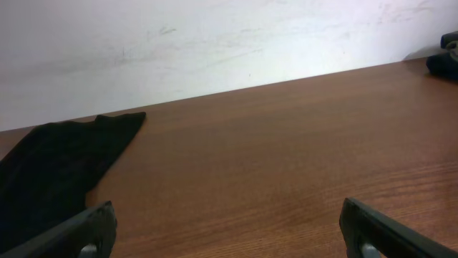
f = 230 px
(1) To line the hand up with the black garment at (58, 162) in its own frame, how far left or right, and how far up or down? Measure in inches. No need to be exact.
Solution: 12 inches to the left / 6 inches down.
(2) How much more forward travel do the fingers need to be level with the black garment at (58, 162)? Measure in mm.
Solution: 273 millimetres.
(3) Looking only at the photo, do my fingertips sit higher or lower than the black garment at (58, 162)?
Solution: Lower.
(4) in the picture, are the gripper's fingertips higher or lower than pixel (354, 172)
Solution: Lower.
